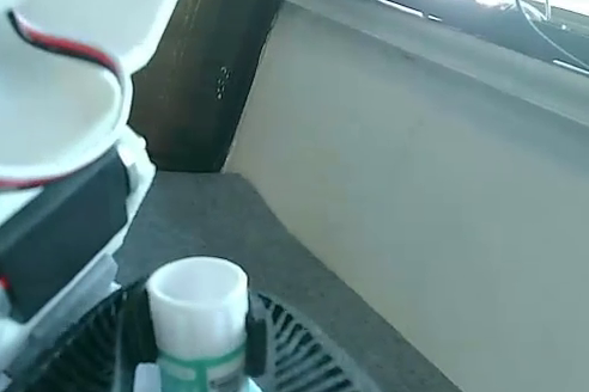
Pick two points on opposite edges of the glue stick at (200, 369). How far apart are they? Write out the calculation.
Actual span ≈ 1.8 cm
Edge pixels: (160, 370), (244, 369)
Span in the image = √((244 - 160)² + (370 - 369)²) = 84 px
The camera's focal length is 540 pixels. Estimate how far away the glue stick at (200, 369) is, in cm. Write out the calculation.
Distance = focal length × actual span / span in the image = 540 × 1.8 / 84 = 11.6 cm
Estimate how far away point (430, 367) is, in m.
0.483
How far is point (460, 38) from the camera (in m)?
0.442
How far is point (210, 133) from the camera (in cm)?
72.9
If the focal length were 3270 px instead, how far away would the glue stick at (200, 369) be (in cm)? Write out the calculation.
Distance = focal length × actual span / span in the image = 3270 × 1.8 / 84 = 70.1 cm
